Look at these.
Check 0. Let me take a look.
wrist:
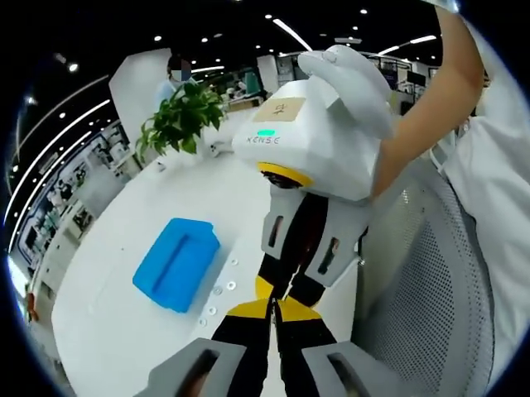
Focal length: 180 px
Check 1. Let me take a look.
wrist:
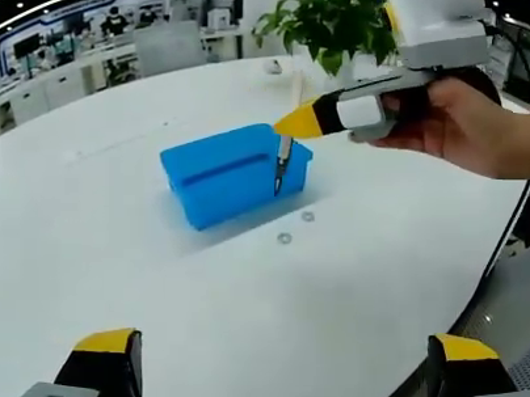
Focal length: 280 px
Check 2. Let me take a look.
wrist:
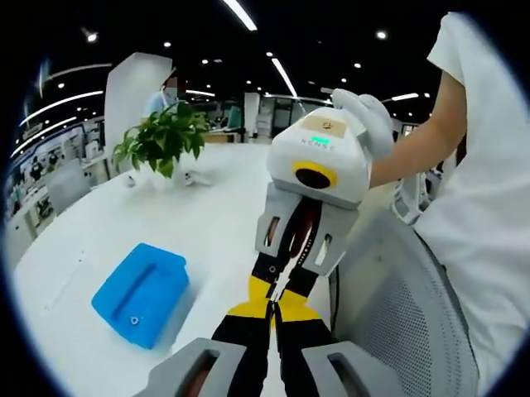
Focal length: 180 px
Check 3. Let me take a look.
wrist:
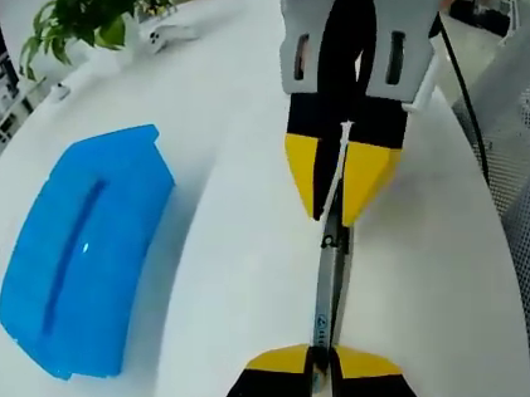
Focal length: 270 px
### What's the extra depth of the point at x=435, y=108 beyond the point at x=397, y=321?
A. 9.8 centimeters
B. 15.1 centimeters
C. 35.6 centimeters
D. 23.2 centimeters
A.

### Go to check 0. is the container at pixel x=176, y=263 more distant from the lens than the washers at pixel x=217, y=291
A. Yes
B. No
A.

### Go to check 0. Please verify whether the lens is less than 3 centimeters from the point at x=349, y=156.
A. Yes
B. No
B.

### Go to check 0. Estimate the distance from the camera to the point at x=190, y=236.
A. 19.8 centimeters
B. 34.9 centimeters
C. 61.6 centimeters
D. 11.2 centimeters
B.

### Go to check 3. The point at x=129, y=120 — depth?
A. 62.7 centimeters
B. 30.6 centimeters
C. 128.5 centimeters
B.

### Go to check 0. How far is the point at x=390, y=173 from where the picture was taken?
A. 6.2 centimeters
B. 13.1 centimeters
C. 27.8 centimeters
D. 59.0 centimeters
B.

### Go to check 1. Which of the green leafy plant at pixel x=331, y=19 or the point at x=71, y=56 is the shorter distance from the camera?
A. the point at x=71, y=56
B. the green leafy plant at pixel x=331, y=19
B.

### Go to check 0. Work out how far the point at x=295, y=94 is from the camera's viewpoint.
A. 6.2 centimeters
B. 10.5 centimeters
A.

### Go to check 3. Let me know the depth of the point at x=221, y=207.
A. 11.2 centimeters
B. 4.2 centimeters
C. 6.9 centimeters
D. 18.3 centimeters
D.

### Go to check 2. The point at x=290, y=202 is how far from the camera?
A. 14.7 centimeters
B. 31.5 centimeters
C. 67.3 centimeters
A.

